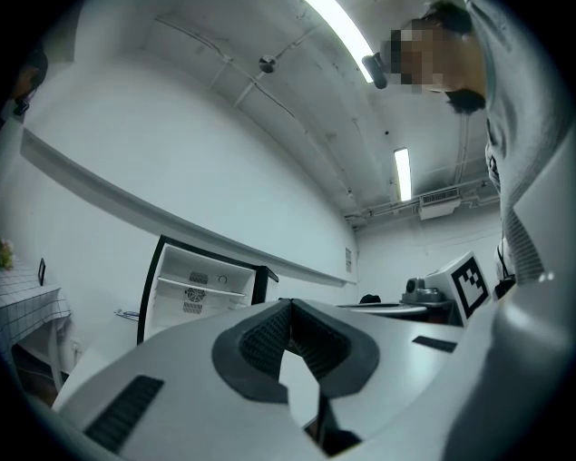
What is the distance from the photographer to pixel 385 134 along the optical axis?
5.462 feet

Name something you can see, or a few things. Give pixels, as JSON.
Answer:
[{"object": "shelf", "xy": [208, 289]}]

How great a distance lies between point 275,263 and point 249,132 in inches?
65.94

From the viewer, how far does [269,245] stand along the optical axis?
140.9 centimetres

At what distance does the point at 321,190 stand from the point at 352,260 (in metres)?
1.877

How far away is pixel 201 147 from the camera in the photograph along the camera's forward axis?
1020 millimetres

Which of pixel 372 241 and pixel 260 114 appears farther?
pixel 372 241

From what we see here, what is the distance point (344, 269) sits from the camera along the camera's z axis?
2.701m

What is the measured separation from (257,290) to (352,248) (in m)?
3.283

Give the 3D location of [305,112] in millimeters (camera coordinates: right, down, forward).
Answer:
(246, -1689, 1601)

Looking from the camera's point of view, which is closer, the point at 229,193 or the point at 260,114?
the point at 229,193

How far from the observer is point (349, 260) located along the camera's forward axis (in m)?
3.014

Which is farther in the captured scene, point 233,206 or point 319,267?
point 319,267

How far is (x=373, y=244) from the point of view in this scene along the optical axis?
10.956 feet

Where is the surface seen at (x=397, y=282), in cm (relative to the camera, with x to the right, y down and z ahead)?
(256.2, 121.8, 257.3)

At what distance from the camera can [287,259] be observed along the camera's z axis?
155.1 cm

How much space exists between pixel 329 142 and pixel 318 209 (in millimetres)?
1159

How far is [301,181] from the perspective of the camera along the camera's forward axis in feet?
7.028
